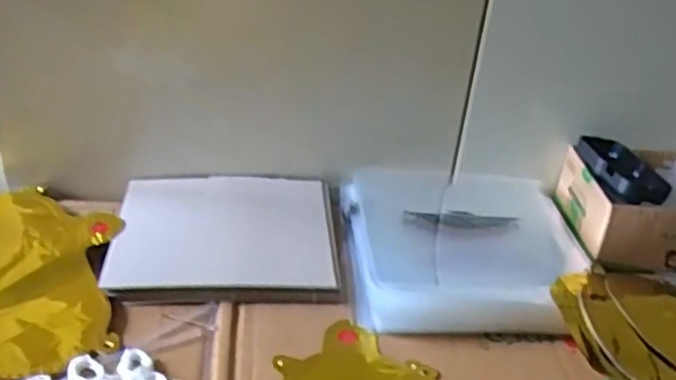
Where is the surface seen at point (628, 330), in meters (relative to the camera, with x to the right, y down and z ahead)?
(0.239, 0.115, 0.560)

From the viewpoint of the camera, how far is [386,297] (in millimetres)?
565

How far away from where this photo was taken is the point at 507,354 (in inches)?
21.75

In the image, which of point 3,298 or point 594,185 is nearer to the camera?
point 3,298

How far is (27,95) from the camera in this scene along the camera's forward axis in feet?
2.17

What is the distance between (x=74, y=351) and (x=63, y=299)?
5.8cm

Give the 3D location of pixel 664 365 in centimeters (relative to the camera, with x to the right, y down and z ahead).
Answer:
(26.0, 14.0, 54.3)

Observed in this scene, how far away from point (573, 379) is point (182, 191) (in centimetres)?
39.7

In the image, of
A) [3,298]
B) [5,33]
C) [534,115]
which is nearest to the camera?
[3,298]

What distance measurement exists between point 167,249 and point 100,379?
0.491 feet

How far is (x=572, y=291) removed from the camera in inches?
22.60

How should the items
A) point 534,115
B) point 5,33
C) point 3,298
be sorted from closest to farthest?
point 3,298
point 5,33
point 534,115

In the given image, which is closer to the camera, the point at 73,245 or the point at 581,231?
the point at 73,245

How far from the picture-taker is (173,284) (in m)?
0.59

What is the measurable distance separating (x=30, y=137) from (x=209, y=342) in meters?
0.30

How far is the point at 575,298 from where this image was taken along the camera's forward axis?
569 millimetres

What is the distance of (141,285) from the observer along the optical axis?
1.903ft

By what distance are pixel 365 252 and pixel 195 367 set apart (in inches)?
7.29

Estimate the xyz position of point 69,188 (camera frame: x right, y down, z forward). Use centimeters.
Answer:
(-28.3, -0.1, 72.1)

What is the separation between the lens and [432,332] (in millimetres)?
568

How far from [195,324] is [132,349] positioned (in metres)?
0.06

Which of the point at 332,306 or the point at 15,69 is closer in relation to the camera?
the point at 332,306

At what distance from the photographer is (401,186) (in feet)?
2.35
